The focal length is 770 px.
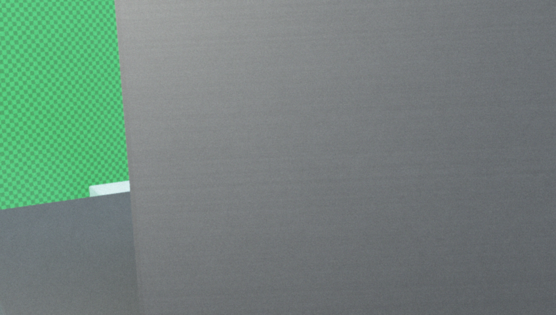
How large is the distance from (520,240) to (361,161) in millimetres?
200

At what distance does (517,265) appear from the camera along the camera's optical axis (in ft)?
2.859

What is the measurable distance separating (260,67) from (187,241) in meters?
0.212

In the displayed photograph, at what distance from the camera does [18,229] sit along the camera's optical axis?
1424 millimetres

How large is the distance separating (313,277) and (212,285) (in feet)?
0.377

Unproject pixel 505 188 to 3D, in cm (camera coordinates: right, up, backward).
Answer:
(25.1, -3.4, -85.5)

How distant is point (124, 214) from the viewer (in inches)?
58.87

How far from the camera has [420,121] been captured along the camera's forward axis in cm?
84.3

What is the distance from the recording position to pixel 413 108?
0.840 meters

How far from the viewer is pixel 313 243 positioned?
2.850 feet

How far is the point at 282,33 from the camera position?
2.713ft

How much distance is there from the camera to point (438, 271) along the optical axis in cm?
87.3

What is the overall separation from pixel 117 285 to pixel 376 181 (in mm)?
441

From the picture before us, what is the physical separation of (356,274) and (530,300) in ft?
0.656

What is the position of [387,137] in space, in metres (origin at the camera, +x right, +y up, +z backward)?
(0.120, 0.022, -0.846)

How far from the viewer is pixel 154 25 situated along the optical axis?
82.7 centimetres

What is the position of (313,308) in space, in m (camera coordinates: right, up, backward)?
(0.040, -0.172, -0.883)

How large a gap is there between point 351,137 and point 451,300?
0.726ft
